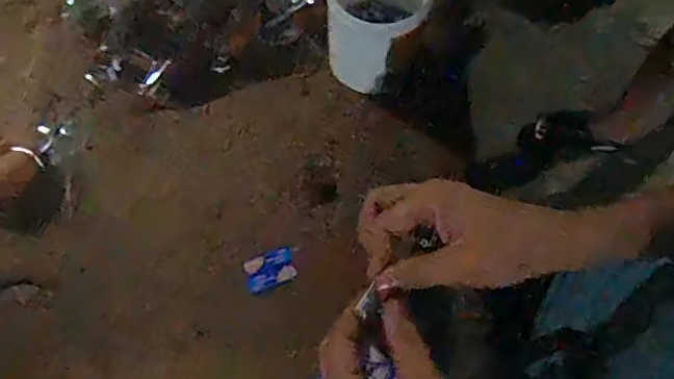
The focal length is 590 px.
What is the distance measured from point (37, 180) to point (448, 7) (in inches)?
18.14

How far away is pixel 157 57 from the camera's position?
2.139 ft

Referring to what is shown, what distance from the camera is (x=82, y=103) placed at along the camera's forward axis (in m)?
0.650

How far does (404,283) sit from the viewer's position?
0.404 metres

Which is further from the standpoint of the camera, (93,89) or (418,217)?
(93,89)

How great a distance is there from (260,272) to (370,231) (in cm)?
21.6

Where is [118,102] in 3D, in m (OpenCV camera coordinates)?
(-0.241, -0.096, 0.647)

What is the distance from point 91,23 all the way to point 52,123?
0.416ft

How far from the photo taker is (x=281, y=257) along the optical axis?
600 millimetres

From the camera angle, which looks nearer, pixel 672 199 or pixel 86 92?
pixel 672 199

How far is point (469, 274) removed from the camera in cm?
40.1

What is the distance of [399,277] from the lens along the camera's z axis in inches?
15.95

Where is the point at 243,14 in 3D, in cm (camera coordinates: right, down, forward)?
(-10.5, -19.8, 66.3)

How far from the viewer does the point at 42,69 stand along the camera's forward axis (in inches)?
26.59

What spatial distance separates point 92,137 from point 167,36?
0.453 feet

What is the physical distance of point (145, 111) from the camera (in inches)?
25.62

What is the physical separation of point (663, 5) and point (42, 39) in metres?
0.644

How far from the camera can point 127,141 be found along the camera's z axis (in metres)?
0.644

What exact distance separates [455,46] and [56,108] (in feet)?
1.449

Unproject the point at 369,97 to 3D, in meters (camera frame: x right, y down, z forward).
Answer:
(0.037, -0.103, 0.658)

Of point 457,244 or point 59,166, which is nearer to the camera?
point 457,244
